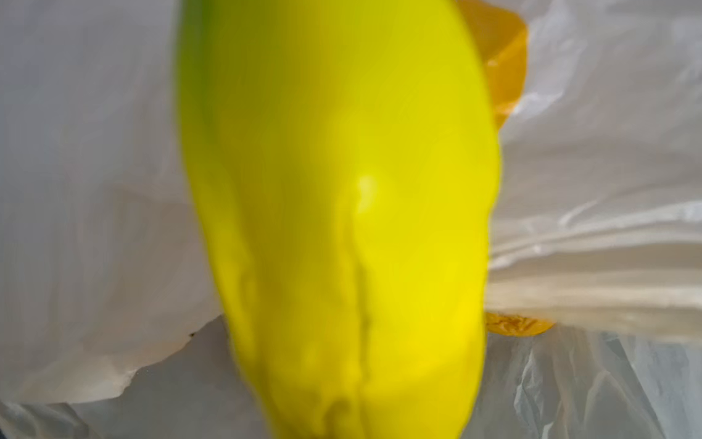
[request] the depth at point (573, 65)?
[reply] About 7.5 cm.
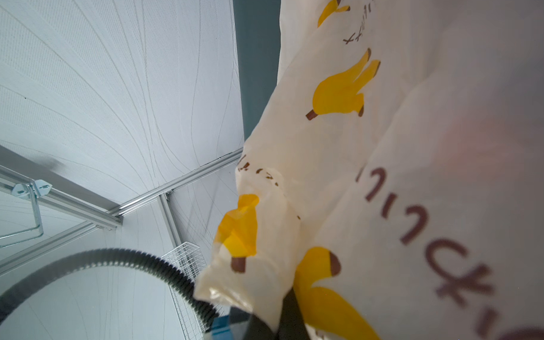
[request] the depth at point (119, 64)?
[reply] About 42.1 cm.
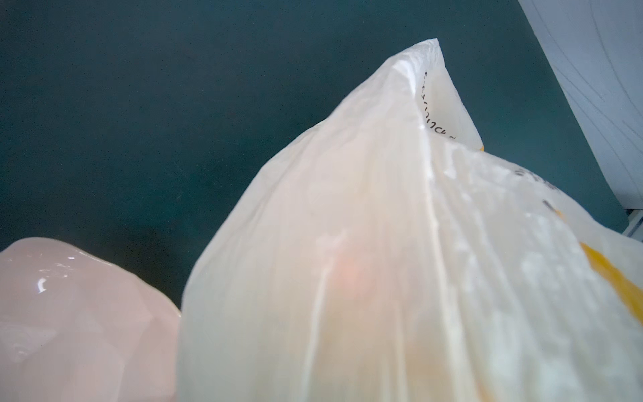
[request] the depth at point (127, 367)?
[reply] About 21.0 cm.
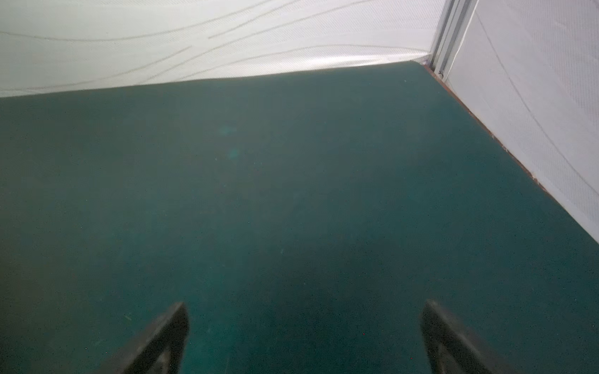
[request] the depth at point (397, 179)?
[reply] About 24.8 cm.
